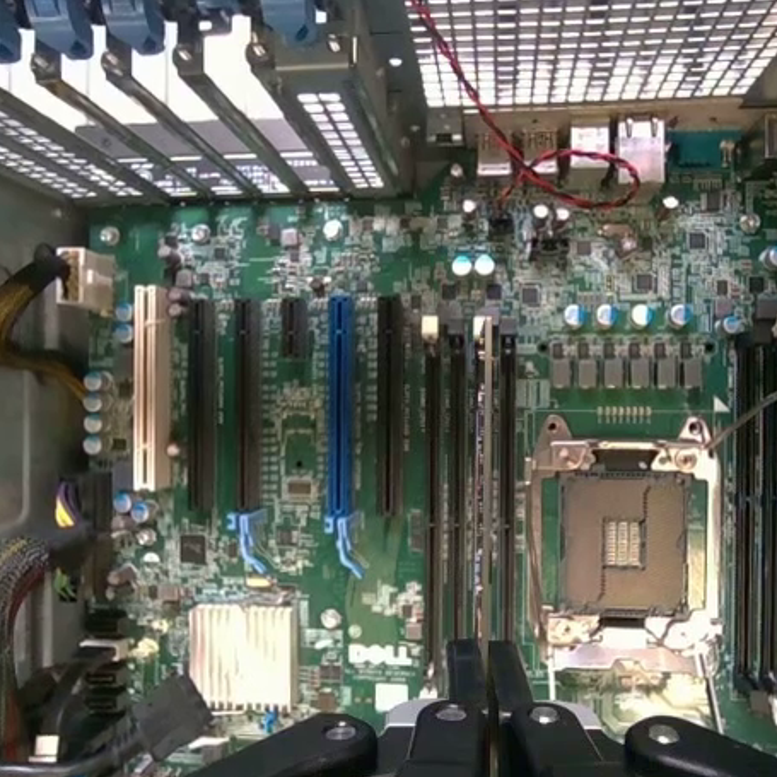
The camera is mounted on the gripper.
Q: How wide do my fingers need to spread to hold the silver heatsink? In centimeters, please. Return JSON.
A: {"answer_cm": 5}
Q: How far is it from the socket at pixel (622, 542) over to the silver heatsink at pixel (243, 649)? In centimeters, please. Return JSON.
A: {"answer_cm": 16}
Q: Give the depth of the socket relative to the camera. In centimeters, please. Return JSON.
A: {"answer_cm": 27}
